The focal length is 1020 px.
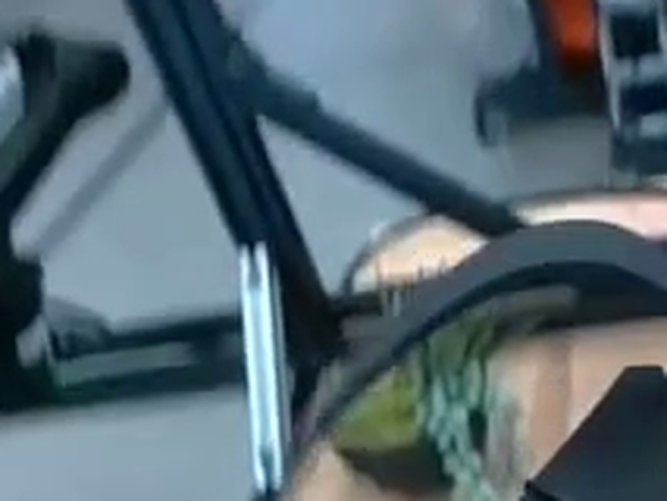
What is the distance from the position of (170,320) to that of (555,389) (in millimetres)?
326

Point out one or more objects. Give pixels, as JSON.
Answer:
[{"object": "dark rubber band", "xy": [521, 255]}]

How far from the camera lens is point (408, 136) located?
8.935ft

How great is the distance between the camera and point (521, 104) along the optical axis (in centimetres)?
259.0

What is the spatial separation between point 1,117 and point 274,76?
1.005 feet

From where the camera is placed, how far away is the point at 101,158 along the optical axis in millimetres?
3481

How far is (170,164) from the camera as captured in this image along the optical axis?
326.9 cm

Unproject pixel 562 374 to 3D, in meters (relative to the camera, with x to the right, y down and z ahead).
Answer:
(0.148, 0.080, 0.645)

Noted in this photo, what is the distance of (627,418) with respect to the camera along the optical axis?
0.288 ft

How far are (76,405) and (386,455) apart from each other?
327 millimetres

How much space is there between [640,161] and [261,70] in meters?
1.755

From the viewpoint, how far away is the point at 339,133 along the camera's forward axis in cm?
64.0

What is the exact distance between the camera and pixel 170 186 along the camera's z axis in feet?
10.305

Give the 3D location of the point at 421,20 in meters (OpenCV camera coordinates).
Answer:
(0.301, -0.774, 3.425)

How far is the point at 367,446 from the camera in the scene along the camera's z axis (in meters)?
0.566
